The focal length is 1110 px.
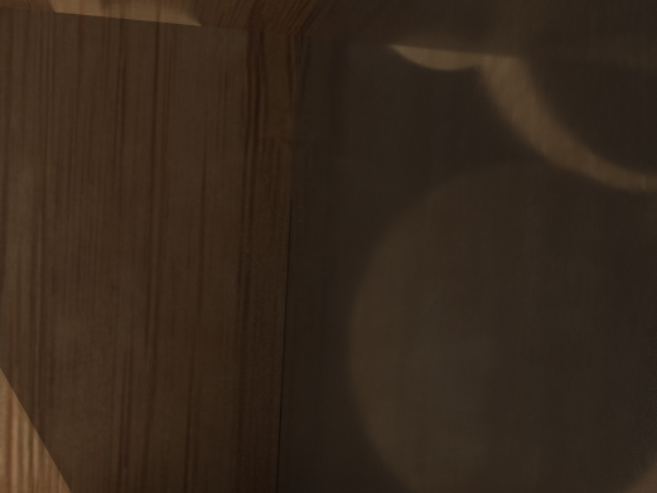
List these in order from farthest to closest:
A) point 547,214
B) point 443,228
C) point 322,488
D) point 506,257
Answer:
1. point 322,488
2. point 443,228
3. point 506,257
4. point 547,214

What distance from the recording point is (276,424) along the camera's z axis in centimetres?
63

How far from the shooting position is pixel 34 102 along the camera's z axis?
608mm

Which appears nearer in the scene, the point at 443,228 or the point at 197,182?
the point at 443,228

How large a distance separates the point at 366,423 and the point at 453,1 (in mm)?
157

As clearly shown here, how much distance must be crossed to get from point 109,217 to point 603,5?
435 mm

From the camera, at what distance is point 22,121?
1.99 ft

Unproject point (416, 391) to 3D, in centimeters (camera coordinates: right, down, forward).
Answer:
(3, 4, 33)

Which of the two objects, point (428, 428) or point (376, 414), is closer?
point (428, 428)

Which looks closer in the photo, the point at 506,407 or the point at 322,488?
the point at 506,407

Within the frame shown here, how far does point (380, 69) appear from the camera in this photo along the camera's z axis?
414 mm

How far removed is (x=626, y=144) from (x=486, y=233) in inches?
3.1

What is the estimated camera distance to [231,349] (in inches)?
24.5

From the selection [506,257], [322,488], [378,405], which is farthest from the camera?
[322,488]

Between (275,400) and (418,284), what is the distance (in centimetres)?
30

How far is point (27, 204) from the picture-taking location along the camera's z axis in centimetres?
61

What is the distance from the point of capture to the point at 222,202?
62 centimetres

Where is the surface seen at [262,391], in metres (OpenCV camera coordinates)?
(-0.04, 0.08, 0.62)

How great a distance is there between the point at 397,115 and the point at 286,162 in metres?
0.25

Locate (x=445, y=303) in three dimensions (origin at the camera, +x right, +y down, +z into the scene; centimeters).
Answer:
(3, 2, 31)

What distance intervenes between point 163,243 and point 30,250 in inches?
2.8

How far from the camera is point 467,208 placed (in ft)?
0.97

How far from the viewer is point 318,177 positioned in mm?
541
